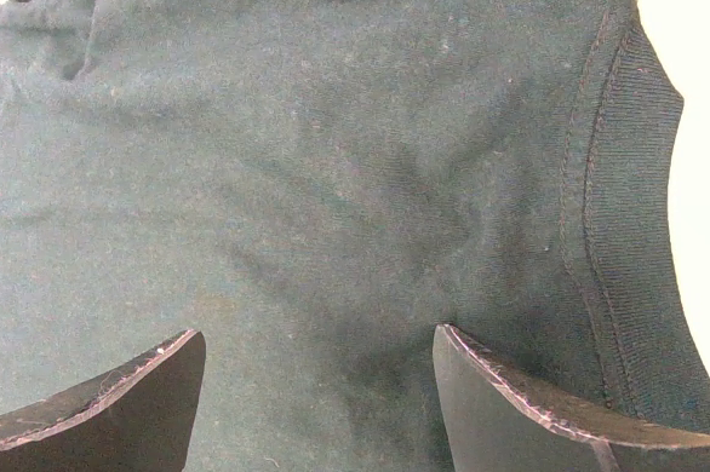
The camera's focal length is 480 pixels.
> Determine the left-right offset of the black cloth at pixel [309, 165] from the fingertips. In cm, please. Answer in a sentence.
I'd say 0.4 cm left.
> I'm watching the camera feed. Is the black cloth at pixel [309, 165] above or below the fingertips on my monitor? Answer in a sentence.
The black cloth at pixel [309, 165] appears above the fingertips in the camera image.
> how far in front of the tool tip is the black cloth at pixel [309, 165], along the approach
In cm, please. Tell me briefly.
7.5 cm.
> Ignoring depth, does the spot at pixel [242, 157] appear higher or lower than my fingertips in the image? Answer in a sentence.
In the image, the spot at pixel [242, 157] appears higher than the fingertips.
